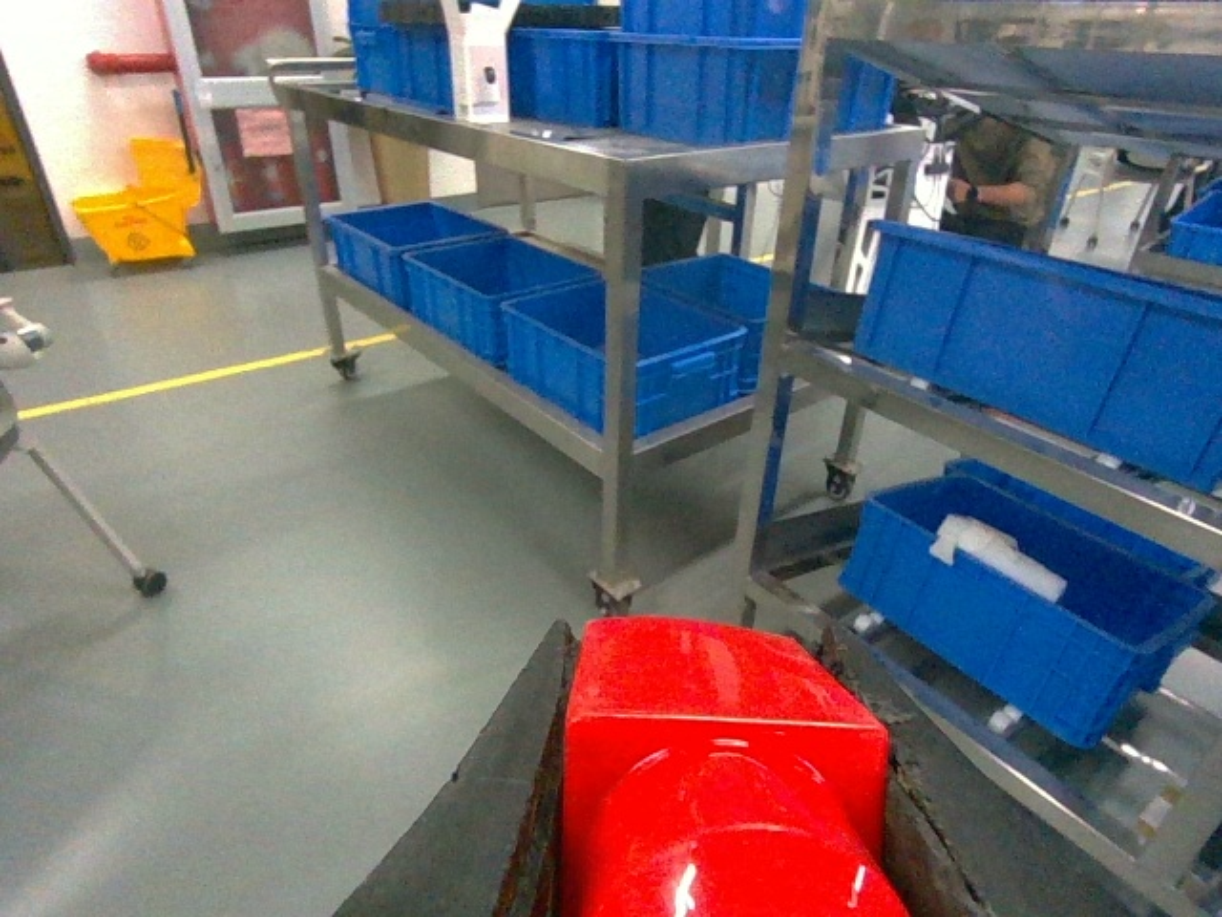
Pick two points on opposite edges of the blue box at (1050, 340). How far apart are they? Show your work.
Real size ~ 17.6 cm
Edges: (1032, 420), (1069, 262)
Size in the image = sqrt((1069 - 1032)**2 + (420 - 262)**2) = 162 px
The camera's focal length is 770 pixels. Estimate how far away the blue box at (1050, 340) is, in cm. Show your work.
Distance from the camera = focal length * real size / size in the image = 770 * 17.6 / 162 = 83.7 cm
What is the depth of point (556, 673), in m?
0.083
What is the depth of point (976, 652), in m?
1.100
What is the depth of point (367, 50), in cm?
198.9
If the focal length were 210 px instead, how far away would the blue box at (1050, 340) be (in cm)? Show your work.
Distance from the camera = focal length * real size / size in the image = 210 * 17.6 / 162 = 22.8 cm
